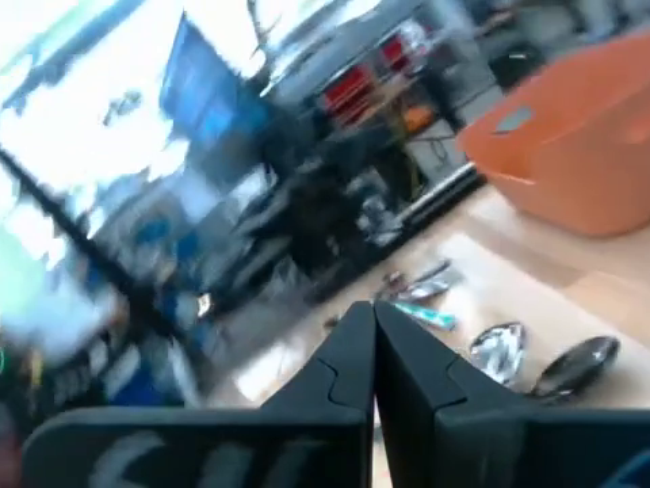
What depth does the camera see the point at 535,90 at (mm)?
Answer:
Its depth is about 590 millimeters.
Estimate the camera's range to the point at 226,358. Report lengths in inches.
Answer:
31.8 inches.
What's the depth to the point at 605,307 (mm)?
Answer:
It's 319 millimeters away.
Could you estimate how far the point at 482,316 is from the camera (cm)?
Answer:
Estimated at 40.6 centimeters.
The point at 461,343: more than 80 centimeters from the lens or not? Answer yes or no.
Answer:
no
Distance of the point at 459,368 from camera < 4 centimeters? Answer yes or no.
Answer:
no
